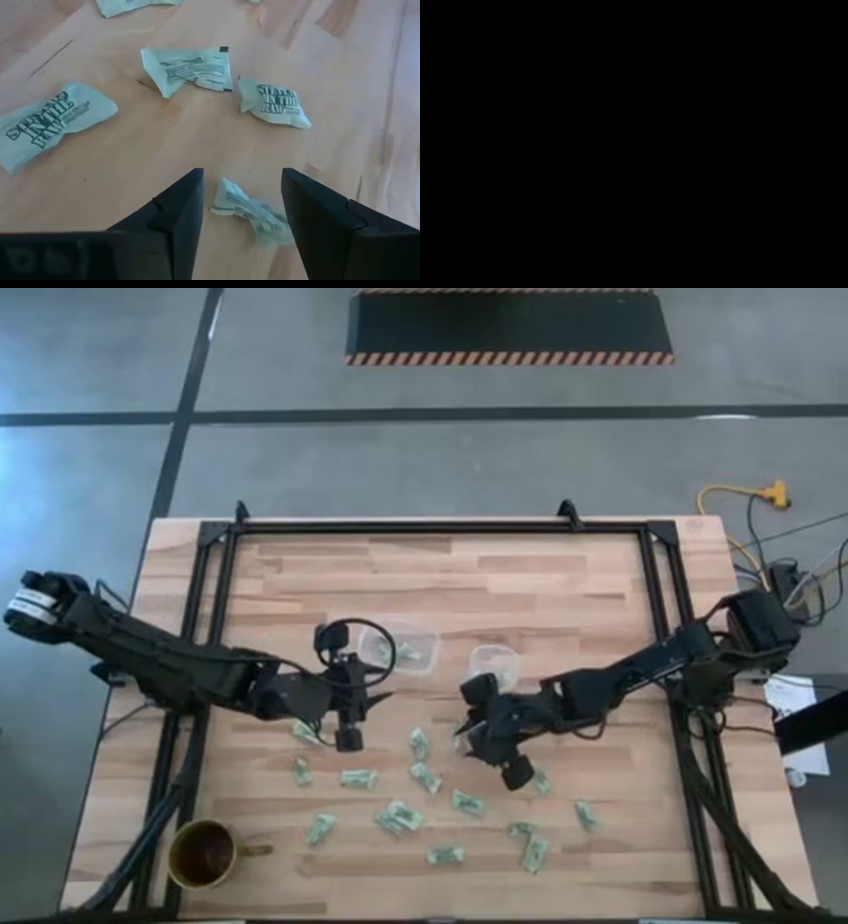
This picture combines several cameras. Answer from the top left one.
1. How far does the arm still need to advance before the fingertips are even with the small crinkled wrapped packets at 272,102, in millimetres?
About 63 mm.
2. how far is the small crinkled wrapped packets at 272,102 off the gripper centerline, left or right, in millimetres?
20 mm to the right.
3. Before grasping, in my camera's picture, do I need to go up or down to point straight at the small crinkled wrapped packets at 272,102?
Up.
